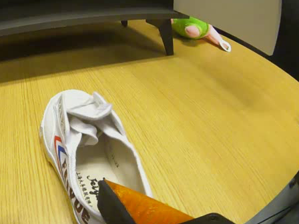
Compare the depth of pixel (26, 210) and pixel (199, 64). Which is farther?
pixel (199, 64)
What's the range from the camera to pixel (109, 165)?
about 23.7 cm
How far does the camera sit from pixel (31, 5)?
about 42.3 cm
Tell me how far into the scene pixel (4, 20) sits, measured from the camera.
about 31.1 cm
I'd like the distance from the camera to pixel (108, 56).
about 47.9 cm
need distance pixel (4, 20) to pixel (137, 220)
about 43.8 cm
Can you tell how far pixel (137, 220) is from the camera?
about 10.9 cm
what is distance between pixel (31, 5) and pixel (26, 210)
about 53.0 cm
